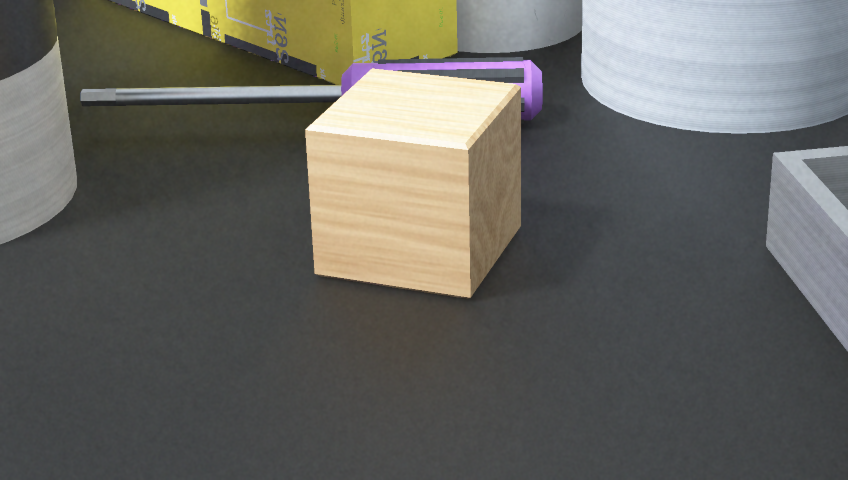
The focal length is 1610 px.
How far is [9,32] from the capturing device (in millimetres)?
373

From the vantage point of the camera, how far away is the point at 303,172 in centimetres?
42.0

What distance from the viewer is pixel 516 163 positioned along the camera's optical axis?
376 millimetres

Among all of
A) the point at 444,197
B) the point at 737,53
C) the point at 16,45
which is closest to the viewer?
the point at 444,197

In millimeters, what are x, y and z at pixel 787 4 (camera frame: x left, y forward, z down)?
(-95, 419, -61)

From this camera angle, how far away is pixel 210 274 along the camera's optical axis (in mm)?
371

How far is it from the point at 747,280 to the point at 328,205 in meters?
0.095

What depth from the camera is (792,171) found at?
0.356 metres

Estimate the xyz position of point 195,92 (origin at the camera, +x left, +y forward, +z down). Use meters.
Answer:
(0.063, 0.444, -0.041)

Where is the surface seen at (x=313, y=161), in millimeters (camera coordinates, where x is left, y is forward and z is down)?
(24, 354, -17)

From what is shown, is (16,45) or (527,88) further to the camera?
(527,88)

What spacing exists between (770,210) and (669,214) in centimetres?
2.9

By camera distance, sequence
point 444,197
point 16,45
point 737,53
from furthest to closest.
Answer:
point 737,53
point 16,45
point 444,197

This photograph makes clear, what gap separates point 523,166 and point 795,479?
0.147 meters

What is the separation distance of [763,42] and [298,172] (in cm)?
12.7

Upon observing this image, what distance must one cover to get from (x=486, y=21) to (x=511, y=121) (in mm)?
131

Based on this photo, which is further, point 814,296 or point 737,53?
point 737,53

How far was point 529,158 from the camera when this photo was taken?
0.424 meters

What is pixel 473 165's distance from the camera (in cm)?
34.4

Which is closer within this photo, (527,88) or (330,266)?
(330,266)

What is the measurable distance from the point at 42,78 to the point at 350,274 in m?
0.091

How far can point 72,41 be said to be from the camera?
516mm

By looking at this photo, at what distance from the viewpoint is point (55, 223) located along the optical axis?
397 millimetres
